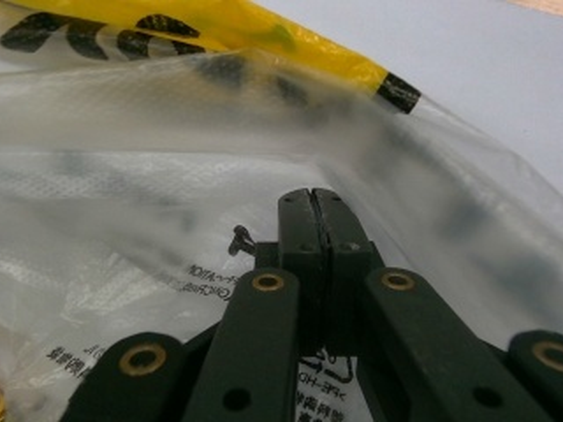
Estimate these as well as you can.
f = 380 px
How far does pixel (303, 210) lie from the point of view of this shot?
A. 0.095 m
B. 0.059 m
A
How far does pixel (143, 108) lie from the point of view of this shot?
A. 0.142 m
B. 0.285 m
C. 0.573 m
A
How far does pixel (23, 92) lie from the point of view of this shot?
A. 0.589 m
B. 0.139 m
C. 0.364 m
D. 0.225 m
B
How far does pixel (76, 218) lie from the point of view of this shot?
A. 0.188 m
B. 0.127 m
B
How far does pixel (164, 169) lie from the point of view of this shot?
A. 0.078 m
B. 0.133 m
B
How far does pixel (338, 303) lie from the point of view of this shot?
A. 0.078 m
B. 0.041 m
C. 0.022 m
A
